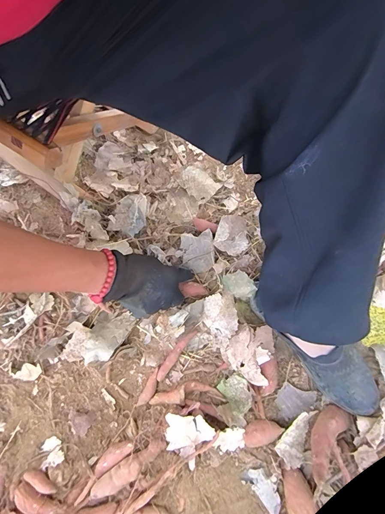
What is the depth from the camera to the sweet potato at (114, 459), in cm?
43.2
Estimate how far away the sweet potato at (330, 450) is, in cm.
39.9
